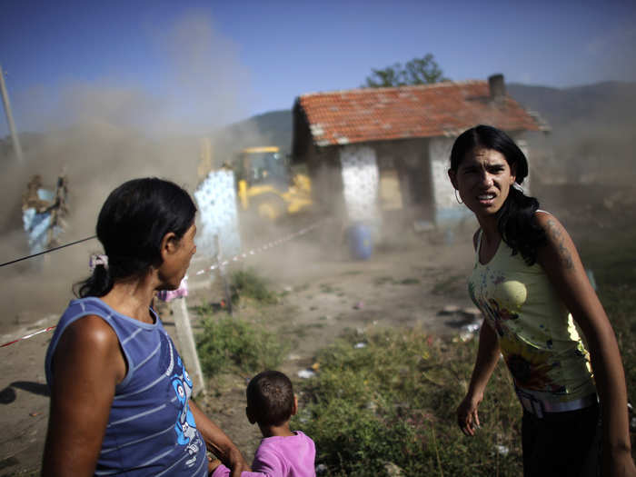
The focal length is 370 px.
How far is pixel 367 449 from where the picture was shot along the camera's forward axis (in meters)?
2.55

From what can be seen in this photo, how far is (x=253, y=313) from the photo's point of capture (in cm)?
654

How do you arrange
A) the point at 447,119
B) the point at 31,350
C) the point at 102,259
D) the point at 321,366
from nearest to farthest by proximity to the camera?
the point at 102,259, the point at 31,350, the point at 321,366, the point at 447,119

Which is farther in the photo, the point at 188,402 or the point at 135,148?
the point at 135,148

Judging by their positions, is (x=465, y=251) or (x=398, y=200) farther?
(x=398, y=200)

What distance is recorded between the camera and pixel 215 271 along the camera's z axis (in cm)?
901

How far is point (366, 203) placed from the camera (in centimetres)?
1291

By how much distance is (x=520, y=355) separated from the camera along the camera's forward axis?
1.54m

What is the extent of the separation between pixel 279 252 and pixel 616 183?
19015 mm

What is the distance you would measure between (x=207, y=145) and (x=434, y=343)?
13.2m

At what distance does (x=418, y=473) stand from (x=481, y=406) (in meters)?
0.96

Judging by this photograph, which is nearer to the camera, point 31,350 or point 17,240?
point 31,350

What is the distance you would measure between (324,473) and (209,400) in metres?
1.62

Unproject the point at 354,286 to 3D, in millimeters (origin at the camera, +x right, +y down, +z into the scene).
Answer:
(813, 1063, 8219)

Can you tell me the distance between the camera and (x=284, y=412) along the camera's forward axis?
184 centimetres

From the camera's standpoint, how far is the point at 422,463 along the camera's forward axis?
2.47m

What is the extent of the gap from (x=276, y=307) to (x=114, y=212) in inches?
239

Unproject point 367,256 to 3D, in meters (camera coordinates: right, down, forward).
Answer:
(1.48, 0.54, 11.15)

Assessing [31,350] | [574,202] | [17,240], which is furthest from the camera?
[574,202]

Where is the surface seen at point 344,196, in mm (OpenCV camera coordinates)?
(914, -1426, 12695)

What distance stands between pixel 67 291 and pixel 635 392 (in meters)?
7.63

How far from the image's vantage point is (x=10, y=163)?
12.3m

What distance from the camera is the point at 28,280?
6797 mm
